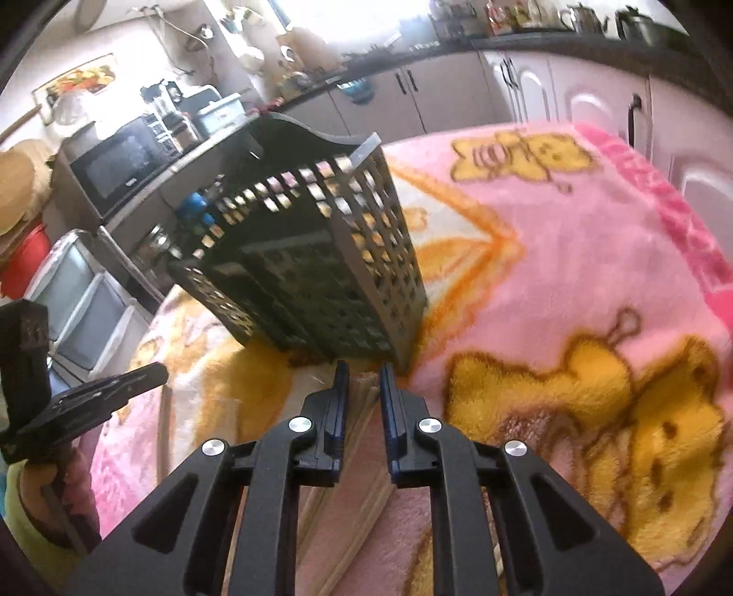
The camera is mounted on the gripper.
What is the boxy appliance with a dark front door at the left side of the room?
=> It is a microwave oven.
Which is closer to where the photo was taken from, the spot at pixel (491, 458) or the spot at pixel (325, 366)?
=> the spot at pixel (491, 458)
what depth is the spot at pixel (339, 540) at
Answer in cm. Round it. Don't use digits.
=> twelve centimetres
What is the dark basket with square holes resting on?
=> A pink patterned blanket
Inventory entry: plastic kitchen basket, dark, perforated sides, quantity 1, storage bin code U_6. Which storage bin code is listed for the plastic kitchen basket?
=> U_6
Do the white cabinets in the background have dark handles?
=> Yes, they do.
Which is closest to the camera between the dark grid utensil basket located at (320, 256) and the spot at pixel (336, 458)?
=> the spot at pixel (336, 458)
Could you figure out which of the spot at pixel (592, 342) and the spot at pixel (378, 111) is farther away?
=> the spot at pixel (378, 111)
